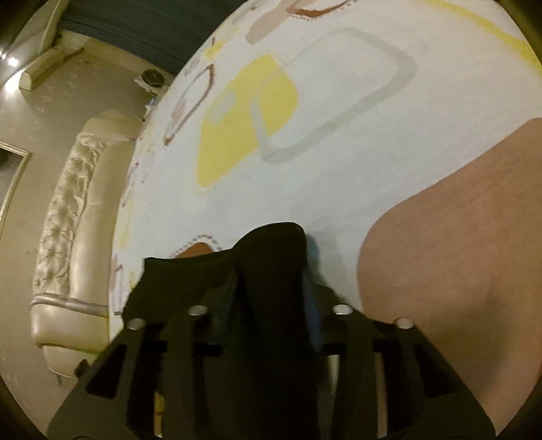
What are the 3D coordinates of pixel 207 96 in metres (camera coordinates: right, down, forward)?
(-0.135, -0.261, 0.376)

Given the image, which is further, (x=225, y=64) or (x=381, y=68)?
(x=225, y=64)

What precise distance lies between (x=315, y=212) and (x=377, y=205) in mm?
43

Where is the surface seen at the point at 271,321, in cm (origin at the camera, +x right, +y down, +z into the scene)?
(0.0, 5.5, 10.2)

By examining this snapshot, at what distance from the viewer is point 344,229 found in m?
0.120

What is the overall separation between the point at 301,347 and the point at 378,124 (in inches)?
5.68

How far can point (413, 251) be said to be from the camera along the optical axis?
8.8cm

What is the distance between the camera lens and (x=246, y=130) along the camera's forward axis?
22.3 cm

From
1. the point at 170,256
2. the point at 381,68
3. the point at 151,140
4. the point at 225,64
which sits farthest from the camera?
the point at 151,140

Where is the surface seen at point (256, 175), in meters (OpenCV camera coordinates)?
(-0.014, -0.039, 0.189)

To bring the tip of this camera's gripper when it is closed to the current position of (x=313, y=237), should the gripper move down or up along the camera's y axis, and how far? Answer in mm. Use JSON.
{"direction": "up", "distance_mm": 24}

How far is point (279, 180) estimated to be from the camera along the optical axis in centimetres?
16.7

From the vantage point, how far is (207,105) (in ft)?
1.159

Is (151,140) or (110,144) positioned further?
(110,144)

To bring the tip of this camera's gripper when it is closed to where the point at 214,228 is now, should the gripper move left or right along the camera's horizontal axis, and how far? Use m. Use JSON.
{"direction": "left", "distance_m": 0.061}

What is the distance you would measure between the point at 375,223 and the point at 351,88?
0.368ft

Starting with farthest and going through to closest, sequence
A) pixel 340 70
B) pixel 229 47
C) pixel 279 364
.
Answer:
pixel 229 47 → pixel 340 70 → pixel 279 364

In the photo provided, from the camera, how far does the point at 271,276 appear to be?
0.368ft

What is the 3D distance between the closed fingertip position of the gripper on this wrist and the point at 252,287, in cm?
2.1

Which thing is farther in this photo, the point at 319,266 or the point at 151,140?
the point at 151,140

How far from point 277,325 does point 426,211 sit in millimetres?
100

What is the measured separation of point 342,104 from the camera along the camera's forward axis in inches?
5.49

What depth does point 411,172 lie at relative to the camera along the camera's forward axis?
0.097 m

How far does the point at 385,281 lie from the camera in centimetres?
9.6

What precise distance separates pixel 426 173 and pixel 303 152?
0.094 meters

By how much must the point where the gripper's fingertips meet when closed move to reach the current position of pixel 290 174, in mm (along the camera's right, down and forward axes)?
(14, -71, 31)

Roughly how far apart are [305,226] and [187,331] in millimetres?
101
